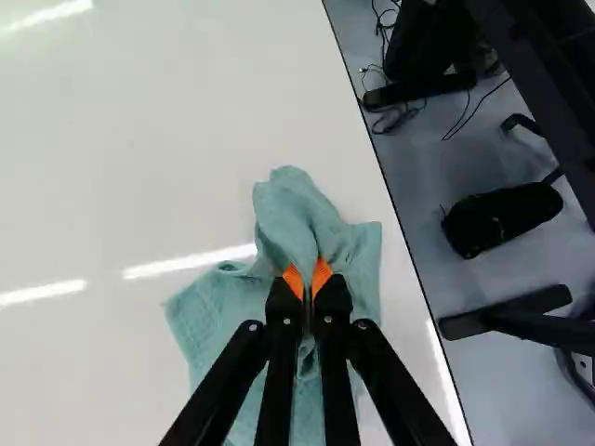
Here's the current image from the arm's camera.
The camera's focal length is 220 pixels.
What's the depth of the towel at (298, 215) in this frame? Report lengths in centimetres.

Approx. 19.3 cm

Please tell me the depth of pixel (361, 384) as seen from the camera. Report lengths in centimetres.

Approx. 19.3 cm

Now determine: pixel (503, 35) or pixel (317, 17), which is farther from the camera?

Pixel (503, 35)

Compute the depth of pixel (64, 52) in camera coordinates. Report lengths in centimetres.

Approx. 27.0 cm

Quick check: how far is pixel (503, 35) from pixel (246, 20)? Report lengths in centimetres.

Approx. 55.2 cm

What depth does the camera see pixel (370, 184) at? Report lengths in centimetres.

Approx. 23.5 cm

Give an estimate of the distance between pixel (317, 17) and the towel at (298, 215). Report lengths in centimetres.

Approx. 27.4 cm

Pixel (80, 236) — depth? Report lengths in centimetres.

Approx. 22.2 cm

